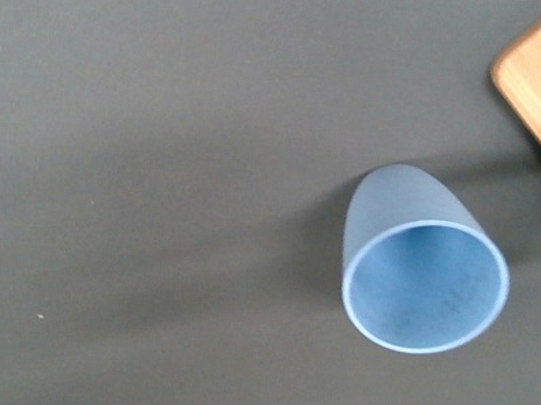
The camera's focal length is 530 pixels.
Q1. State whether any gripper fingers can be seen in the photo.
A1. No, none are visible

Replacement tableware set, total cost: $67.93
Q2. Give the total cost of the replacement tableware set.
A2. $67.93

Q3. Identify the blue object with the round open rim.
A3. It is a plain cup without a handle.

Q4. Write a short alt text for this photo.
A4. A light-blue cup sits on a dark grey surface, with the corner of a wooden object at the right edge.

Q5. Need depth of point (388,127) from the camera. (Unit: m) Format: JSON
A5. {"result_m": 0.330}

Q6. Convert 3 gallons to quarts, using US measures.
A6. 12 quarts

